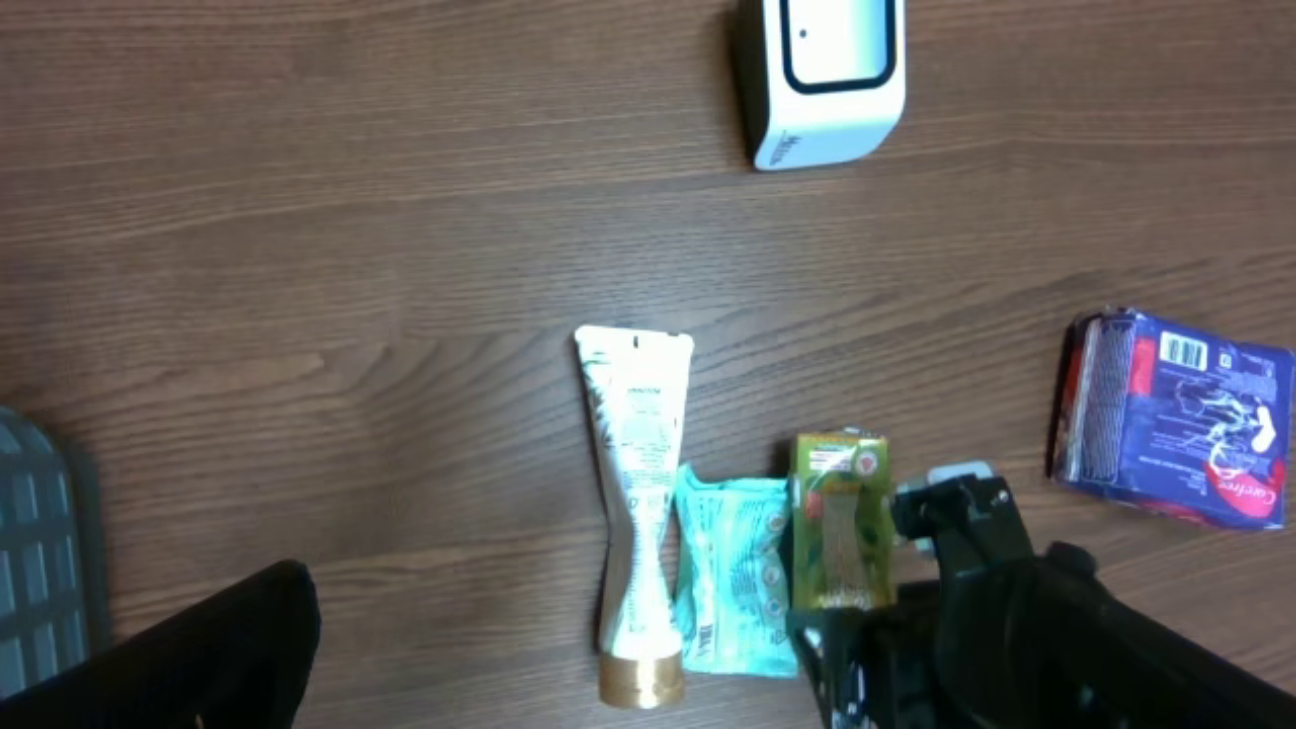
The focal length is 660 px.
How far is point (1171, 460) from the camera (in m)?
0.408
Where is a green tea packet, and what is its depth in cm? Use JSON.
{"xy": [843, 529], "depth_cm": 38.4}
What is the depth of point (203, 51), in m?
0.394
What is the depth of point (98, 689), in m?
0.061
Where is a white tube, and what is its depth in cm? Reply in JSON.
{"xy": [632, 361], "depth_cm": 39.0}
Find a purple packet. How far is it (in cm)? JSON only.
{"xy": [1171, 444], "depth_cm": 40.9}
